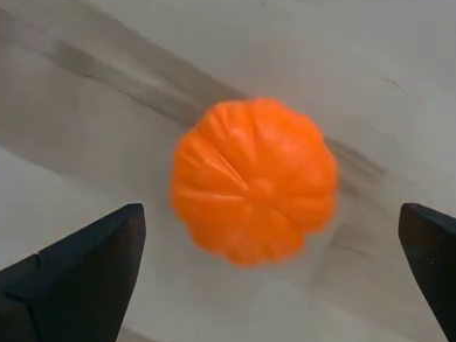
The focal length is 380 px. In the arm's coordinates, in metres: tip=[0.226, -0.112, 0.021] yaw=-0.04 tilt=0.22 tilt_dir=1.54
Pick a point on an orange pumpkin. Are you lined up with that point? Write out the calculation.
Orange pumpkin: at (254, 180)
Spot straight below the gripper: (285, 219)
Gap right in the image ≈ -0.009 m
Gap up in the image ≈ 0.013 m
Image right, in the arm's axes = (cos(yaw), sin(yaw)) = (cos(-0.04), sin(-0.04)) = (0.999, -0.040)
Image up, in the arm's axes = (-sin(yaw), cos(yaw)) = (0.040, 0.999)
Move = gap right × image right + gap up × image up = -0.009 × (0.999, -0.040) + 0.013 × (0.040, 0.999) = (-0.008, 0.013) m
New position = tip + move = (0.226, -0.112) + (-0.008, 0.013) = (0.218, -0.099) m
Length of the move = √((-0.008)² + 0.013²) = 0.015 m
Lined up (within 0.02 m)? 0.015 < 0.02, so yes
